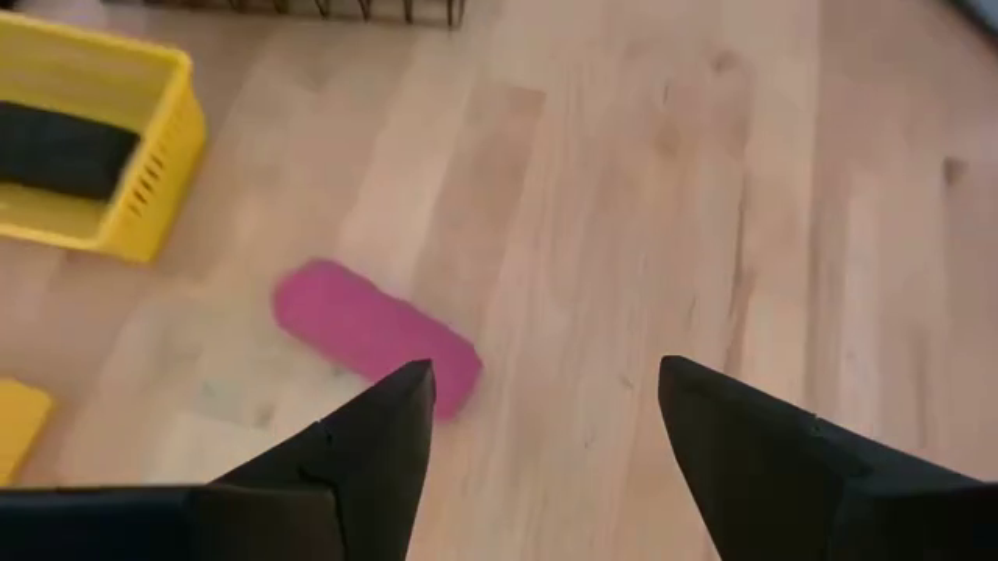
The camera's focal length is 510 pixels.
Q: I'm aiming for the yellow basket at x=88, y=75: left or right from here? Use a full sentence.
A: Aligning the TCP with the yellow basket at x=88, y=75 requires a shift to the left.
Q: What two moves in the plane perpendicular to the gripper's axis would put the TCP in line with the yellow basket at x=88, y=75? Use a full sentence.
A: To line the gripper up with the yellow basket at x=88, y=75 in its own frame, it should move 0.235 m to the left and 0.070 m up.
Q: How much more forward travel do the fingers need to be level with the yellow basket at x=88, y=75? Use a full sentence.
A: To be level with the yellow basket at x=88, y=75, the gripper must still advance 0.195 m.
